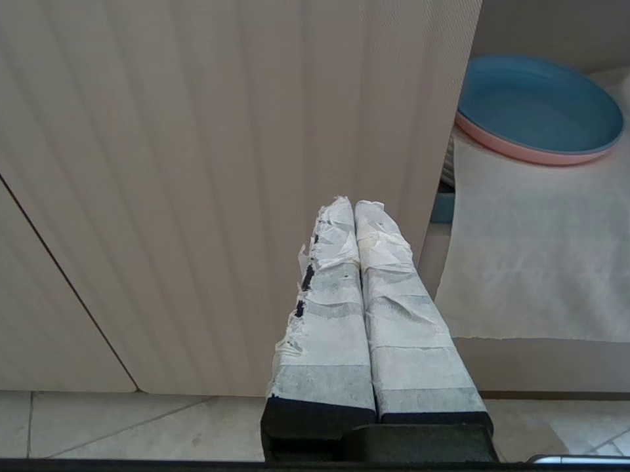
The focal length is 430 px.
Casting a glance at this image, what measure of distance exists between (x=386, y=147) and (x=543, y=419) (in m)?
0.63

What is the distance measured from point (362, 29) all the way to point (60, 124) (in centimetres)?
25.4

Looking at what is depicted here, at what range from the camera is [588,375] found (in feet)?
2.17

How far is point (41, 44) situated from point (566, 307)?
604 mm

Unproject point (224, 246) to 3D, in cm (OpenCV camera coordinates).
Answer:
(-9.4, 1.1, 44.9)

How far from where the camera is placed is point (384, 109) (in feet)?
1.09

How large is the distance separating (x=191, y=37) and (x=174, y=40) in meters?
0.01

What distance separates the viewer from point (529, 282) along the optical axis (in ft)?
1.64

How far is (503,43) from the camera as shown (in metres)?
0.64

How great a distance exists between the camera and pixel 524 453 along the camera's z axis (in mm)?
689

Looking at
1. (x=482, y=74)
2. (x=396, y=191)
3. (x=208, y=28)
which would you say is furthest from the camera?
(x=482, y=74)

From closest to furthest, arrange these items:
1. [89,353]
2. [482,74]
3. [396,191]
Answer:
[396,191], [482,74], [89,353]

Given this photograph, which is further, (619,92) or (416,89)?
(619,92)

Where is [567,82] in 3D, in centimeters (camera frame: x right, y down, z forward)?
(31.9, -19.4, 53.1)

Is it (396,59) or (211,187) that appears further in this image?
(211,187)

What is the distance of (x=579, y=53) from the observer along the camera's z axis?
64.5cm

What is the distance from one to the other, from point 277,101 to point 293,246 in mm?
164

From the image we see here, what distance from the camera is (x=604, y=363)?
0.63 m

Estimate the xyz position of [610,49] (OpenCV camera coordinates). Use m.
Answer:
(0.449, -0.283, 0.639)

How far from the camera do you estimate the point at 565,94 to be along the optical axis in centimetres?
52.7

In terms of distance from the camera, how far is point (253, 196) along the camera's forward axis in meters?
0.40

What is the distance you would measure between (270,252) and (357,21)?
0.800 feet

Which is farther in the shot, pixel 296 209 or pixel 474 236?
pixel 474 236
